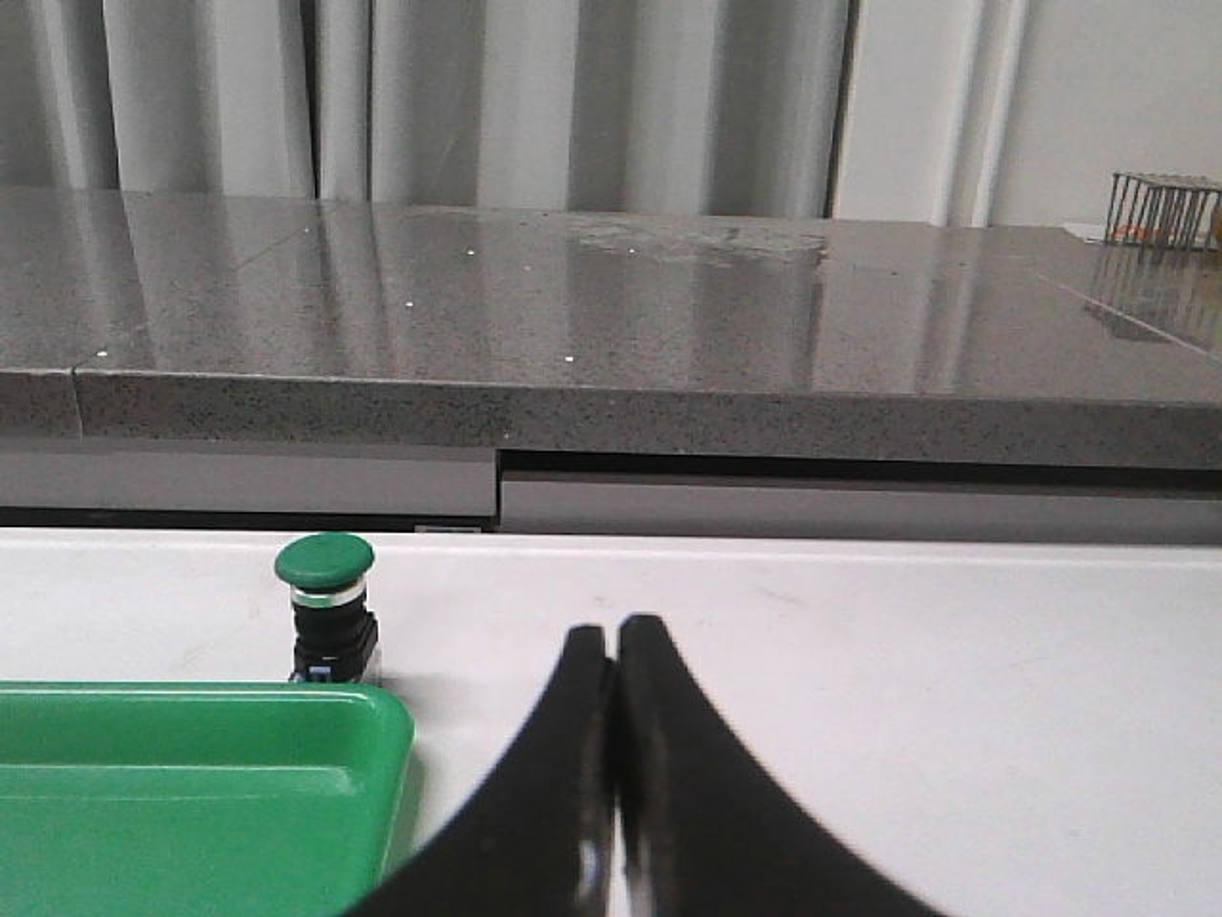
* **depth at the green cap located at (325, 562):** 39 centimetres
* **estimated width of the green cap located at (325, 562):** 4 centimetres
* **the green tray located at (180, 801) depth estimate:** 36 centimetres
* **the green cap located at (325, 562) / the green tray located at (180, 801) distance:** 10 centimetres
